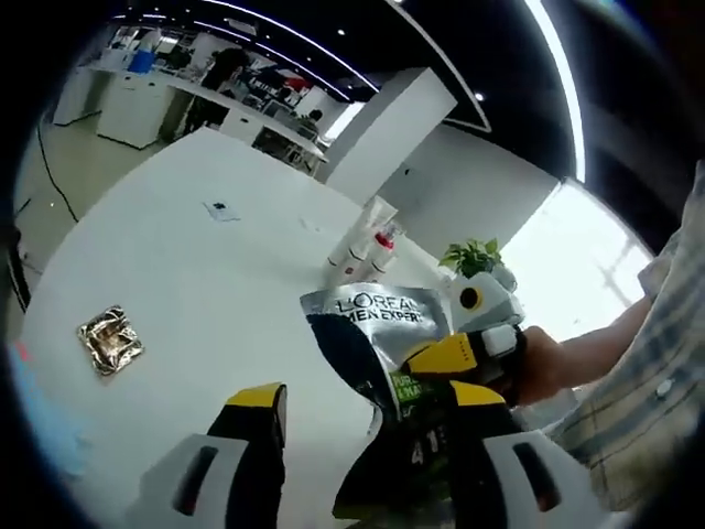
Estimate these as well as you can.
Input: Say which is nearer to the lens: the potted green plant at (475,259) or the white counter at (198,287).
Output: The white counter.
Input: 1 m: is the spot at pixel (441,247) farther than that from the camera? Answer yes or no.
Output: Yes.
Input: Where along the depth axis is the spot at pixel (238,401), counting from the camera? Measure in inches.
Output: Approximately 3.2 in.
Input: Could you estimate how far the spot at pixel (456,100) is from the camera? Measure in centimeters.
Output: Approximately 221.6 cm.
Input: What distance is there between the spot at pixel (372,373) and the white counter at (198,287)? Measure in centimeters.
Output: Approximately 23.5 cm.
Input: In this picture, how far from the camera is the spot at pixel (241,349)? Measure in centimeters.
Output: Approximately 22.1 cm.
